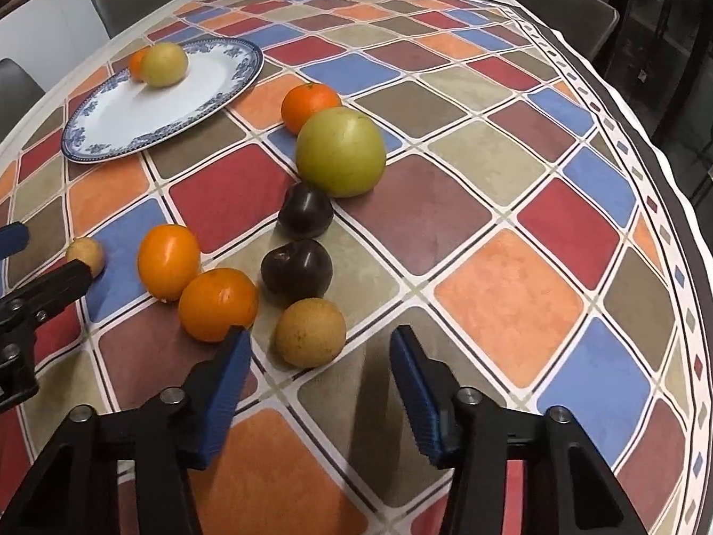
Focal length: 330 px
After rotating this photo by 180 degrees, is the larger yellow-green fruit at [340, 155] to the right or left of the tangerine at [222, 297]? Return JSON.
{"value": "left"}
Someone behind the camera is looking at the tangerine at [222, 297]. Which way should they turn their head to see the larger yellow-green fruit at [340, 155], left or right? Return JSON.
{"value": "right"}
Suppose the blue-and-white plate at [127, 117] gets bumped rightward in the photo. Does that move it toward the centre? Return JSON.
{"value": "yes"}
